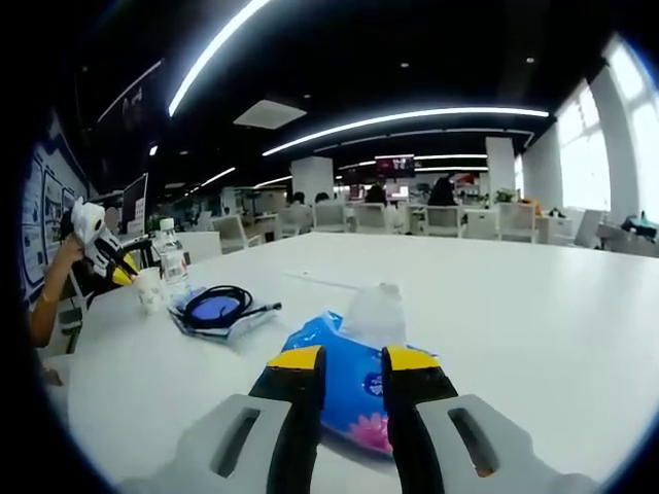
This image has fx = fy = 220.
depth of point column 341, row 284:
0.47 metres
point column 212, row 201 depth value:
4.84 metres
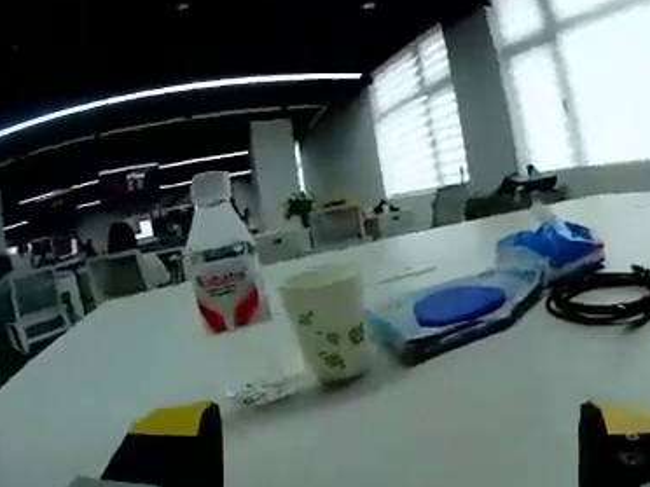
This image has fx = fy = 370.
depth of point column 567, row 20:
1.98 metres
point column 481, row 445 depth value:
0.17 metres
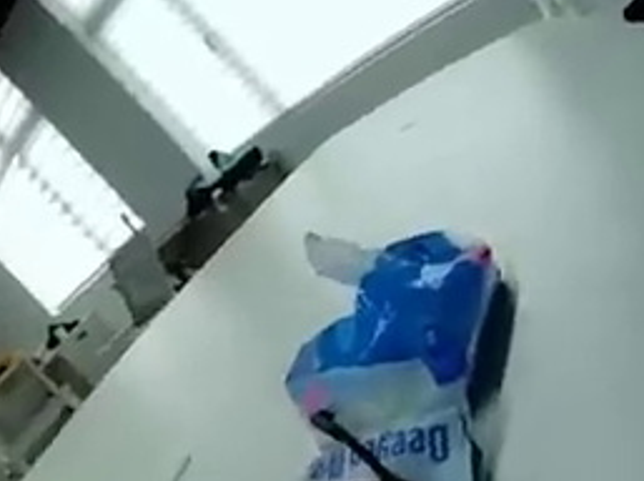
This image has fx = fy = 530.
depth of point column 492, row 3:
1.98 metres
point column 595, row 144 depth value:
0.49 metres
